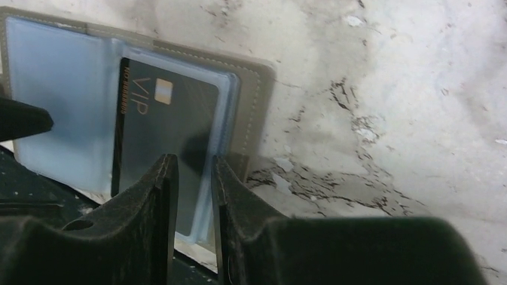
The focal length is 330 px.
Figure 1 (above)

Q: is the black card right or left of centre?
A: left
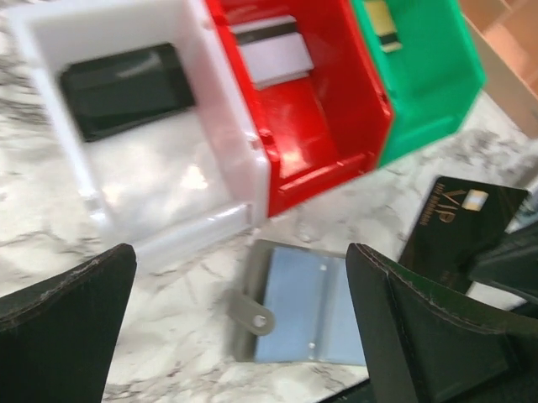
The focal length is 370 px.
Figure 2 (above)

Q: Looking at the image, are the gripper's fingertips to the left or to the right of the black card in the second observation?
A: left
